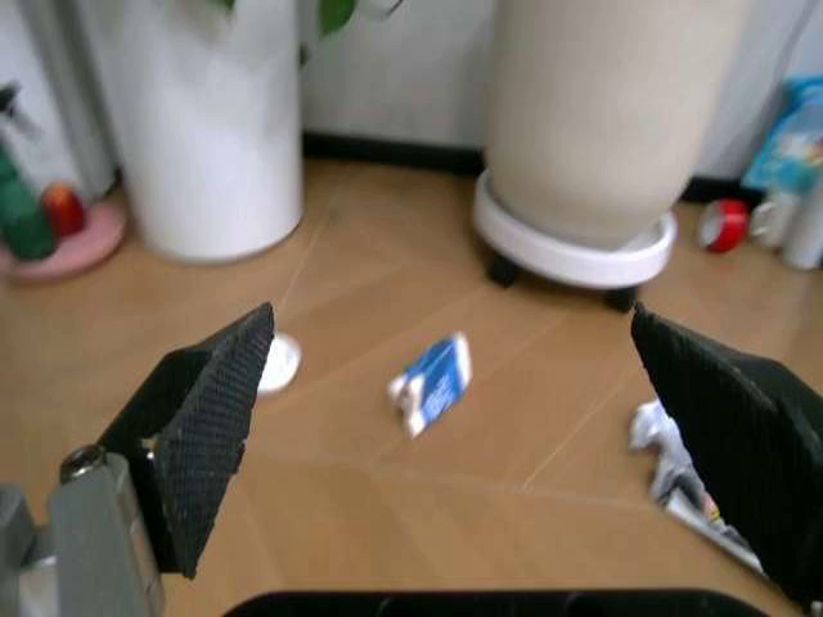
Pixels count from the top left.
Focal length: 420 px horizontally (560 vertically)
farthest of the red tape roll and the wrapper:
the red tape roll
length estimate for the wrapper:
12.4 cm
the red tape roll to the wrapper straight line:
80.6 cm
